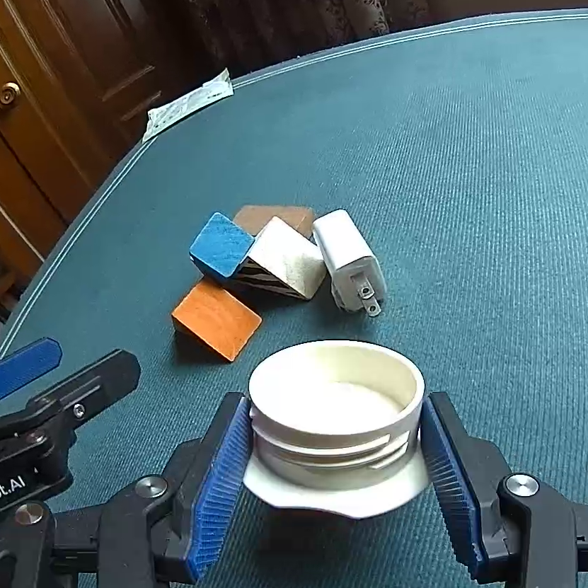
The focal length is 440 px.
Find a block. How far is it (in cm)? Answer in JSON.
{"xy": [209, 313], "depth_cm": 22.4}
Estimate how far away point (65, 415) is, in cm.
12.6
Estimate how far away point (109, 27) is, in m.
0.93
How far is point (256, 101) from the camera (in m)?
0.47
